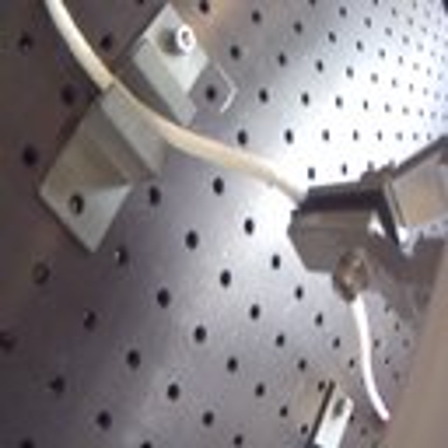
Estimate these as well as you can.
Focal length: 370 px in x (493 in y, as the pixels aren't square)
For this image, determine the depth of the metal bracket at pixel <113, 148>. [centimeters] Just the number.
13.3
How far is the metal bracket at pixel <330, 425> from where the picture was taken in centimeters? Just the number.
23.3
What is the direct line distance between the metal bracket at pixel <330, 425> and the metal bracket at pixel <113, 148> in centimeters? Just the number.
19.7
